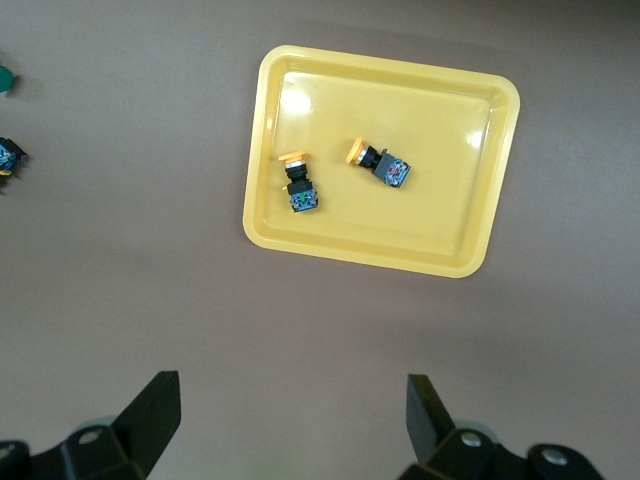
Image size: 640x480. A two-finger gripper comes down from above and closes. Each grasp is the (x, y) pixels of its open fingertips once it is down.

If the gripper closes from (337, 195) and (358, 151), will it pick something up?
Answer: No

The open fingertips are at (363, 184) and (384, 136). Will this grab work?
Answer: Yes

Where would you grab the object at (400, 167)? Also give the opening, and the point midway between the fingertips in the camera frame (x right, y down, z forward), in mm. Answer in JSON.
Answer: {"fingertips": [[367, 180], [388, 143]], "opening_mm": 57, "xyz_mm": [75, -107, 525]}

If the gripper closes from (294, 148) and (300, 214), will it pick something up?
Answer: Yes

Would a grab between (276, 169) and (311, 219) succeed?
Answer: Yes

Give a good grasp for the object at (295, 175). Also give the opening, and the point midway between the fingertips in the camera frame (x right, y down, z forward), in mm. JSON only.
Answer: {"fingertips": [[281, 185], [319, 177]], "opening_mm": 55, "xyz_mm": [-31, -83, 537]}

